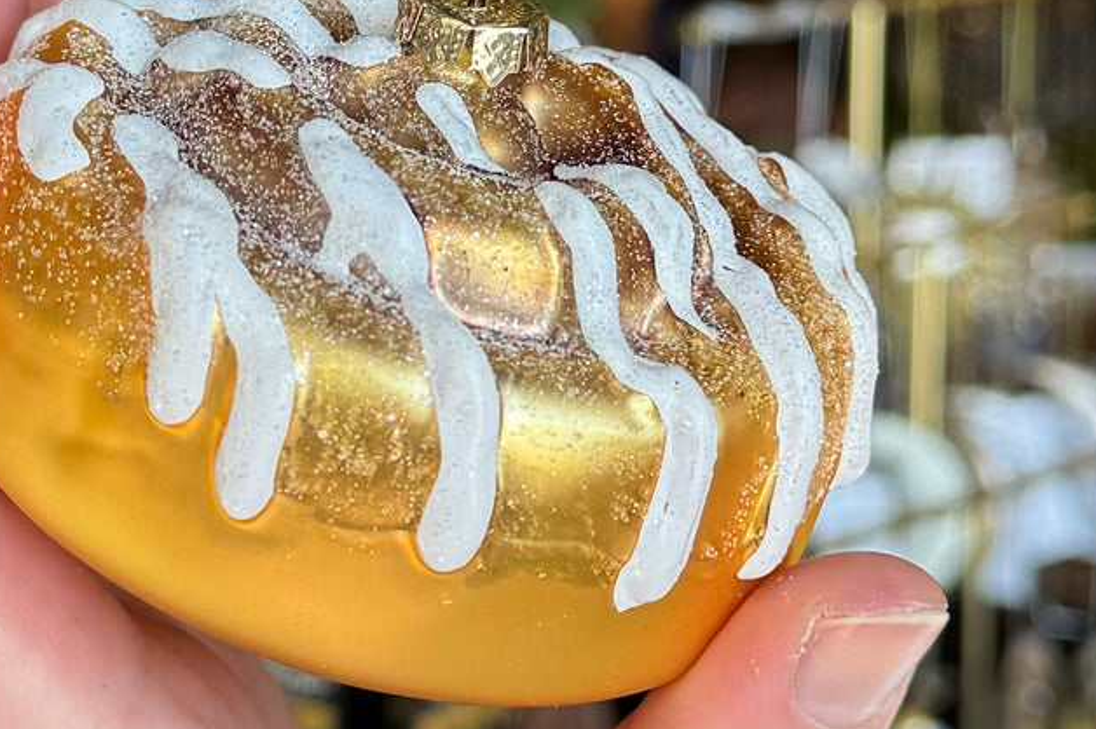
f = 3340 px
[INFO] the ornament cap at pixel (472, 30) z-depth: 12.9 inches.
